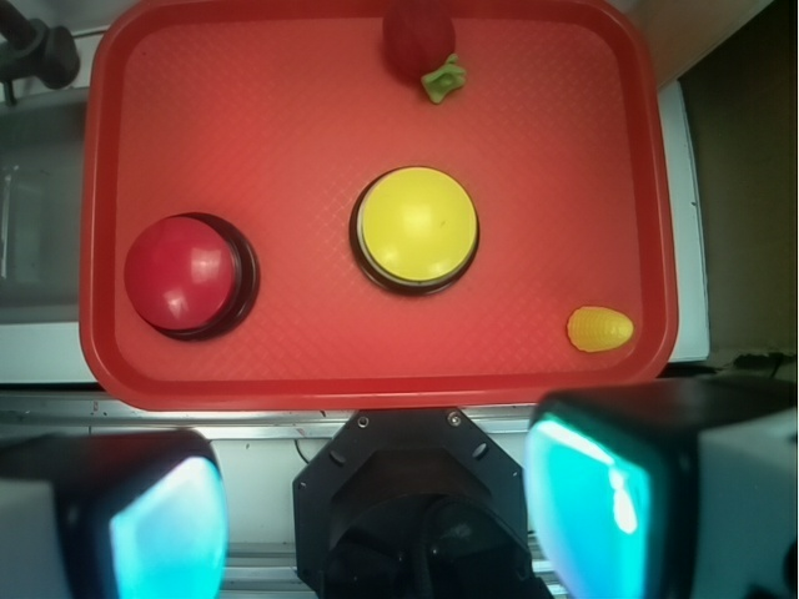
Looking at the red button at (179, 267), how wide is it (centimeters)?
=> The red button at (179, 267): about 6.9cm.
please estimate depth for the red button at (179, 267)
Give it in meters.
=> Its depth is about 0.241m.
